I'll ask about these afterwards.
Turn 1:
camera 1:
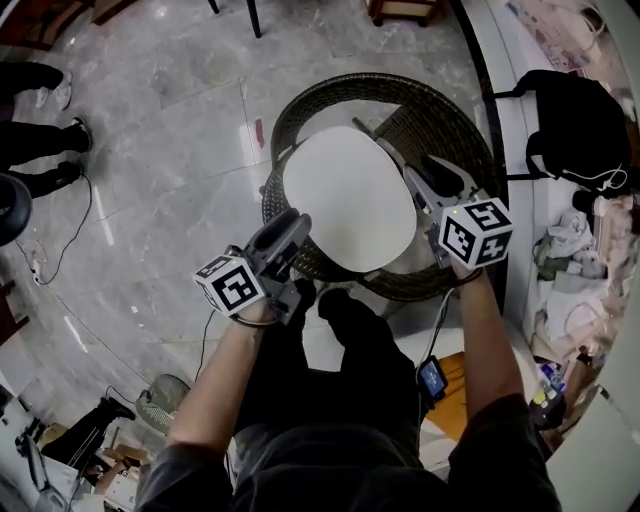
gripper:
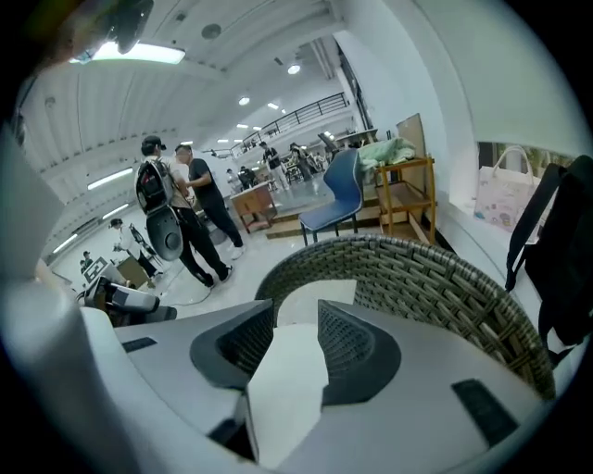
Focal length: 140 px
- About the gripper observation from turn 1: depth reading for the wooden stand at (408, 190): 0.816 m
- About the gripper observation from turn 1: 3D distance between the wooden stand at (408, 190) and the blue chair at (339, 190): 0.512 m
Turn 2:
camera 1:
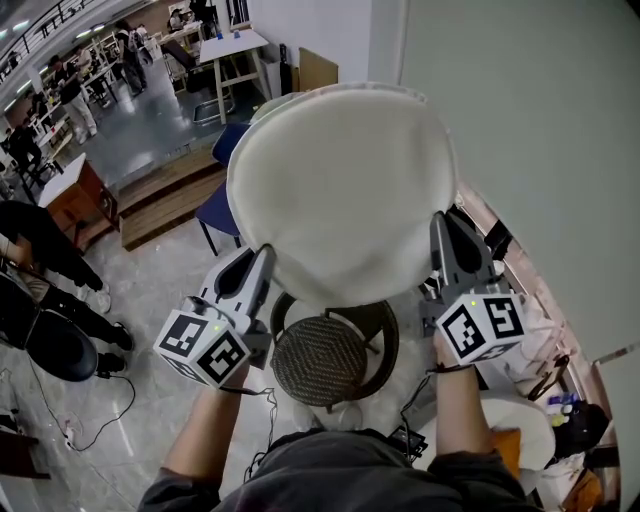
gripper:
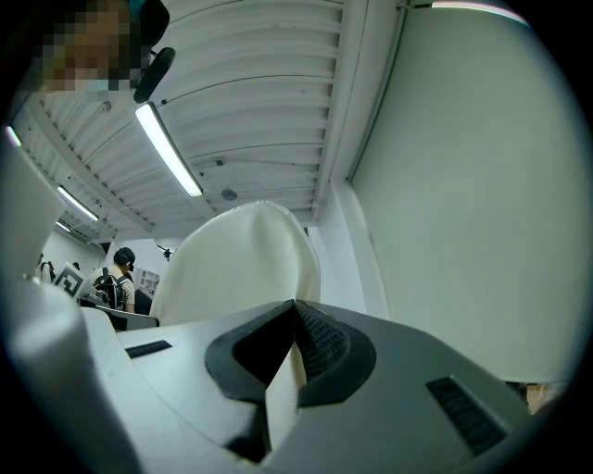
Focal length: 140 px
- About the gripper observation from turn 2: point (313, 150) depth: 1.503 m
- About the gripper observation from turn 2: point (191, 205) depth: 2.094 m
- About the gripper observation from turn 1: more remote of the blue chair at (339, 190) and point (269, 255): point (269, 255)
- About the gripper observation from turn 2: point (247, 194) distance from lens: 2.065 m
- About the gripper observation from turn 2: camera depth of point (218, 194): 1.967 m
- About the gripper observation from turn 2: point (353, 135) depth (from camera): 1.099 m
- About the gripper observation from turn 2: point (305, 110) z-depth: 1.085 m
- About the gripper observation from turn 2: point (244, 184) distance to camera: 1.865 m
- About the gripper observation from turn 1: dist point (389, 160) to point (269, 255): 1.465 m
